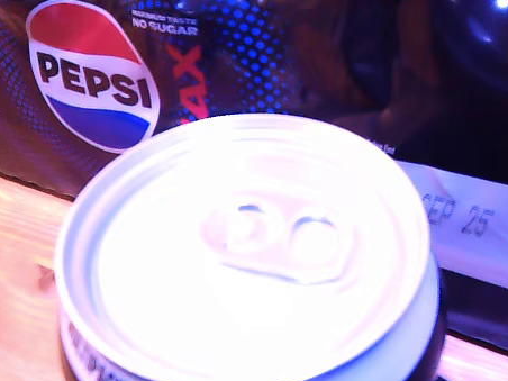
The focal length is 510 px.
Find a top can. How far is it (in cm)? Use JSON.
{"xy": [243, 254], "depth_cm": 8.6}
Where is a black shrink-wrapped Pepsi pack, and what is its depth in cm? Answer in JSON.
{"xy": [480, 89], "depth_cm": 12.6}
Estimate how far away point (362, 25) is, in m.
0.13
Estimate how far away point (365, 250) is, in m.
0.09
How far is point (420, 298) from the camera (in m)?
0.08
